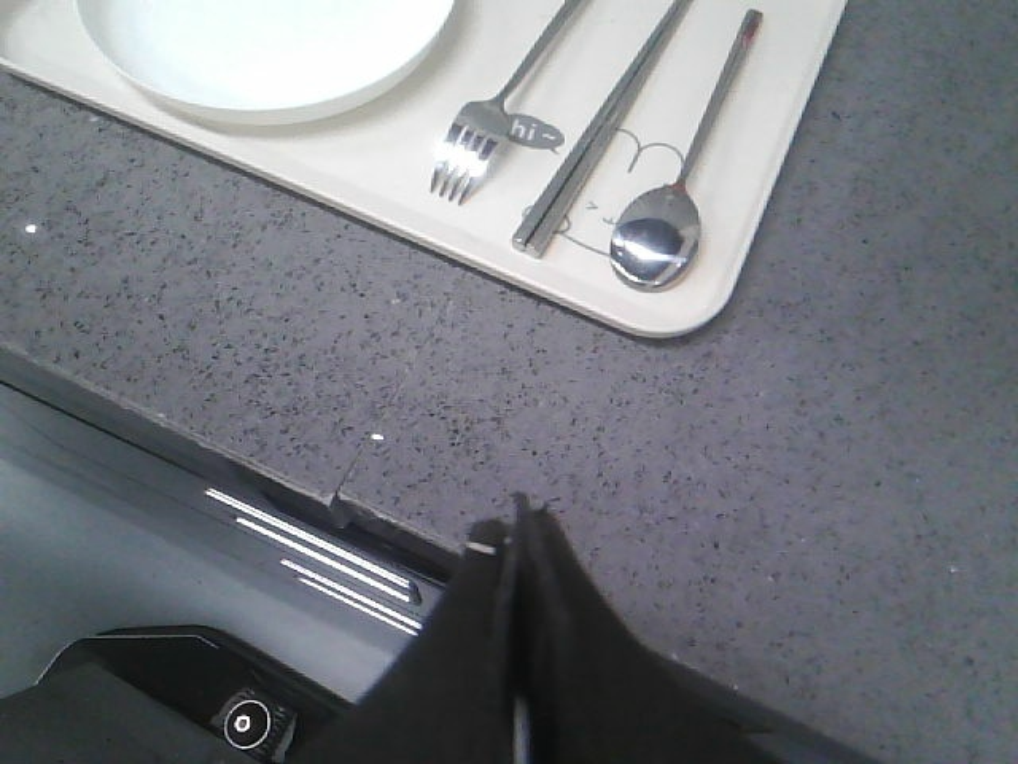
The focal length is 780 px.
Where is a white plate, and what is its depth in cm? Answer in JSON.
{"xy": [252, 62], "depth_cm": 38.0}
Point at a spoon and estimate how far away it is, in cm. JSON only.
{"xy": [656, 237], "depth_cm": 33.5}
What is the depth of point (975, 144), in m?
0.380
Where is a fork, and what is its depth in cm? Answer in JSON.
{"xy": [482, 123], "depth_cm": 35.5}
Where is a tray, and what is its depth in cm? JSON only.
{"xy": [361, 159], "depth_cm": 36.1}
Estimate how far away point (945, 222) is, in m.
0.359
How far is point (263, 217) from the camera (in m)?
0.348
